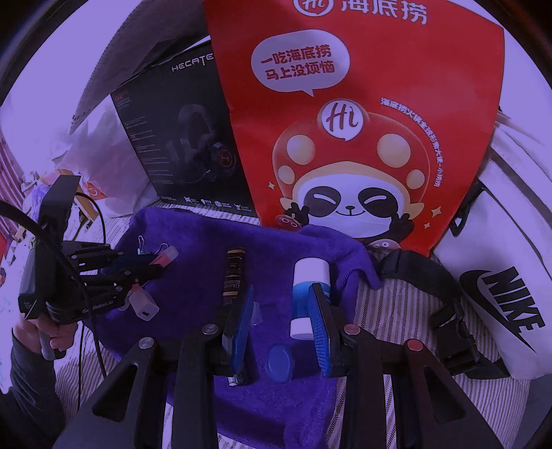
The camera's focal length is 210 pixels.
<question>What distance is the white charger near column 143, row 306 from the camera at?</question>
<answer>19.6 centimetres or so.</answer>
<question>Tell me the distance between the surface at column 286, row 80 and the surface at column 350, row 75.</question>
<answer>approx 4.9 centimetres</answer>
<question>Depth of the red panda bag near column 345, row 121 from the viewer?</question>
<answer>Estimated at 14.0 centimetres.</answer>
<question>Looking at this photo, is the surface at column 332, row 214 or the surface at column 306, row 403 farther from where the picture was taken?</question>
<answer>The farther one is the surface at column 332, row 214.</answer>
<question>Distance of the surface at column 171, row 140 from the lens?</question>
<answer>Depth: 22.9 centimetres.</answer>
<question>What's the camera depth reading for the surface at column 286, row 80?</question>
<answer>Maybe 13.1 centimetres.</answer>
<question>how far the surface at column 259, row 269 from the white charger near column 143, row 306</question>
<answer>Best guess: 14.6 centimetres.</answer>
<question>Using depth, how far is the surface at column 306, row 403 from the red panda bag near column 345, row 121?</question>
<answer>About 23.7 centimetres, straight-line.</answer>
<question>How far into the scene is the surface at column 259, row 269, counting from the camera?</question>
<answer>Roughly 23.9 centimetres from the viewpoint.</answer>
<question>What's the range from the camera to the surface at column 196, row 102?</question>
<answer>Looks like 17.8 centimetres.</answer>
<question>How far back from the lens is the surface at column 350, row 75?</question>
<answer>Close to 11.2 centimetres.</answer>
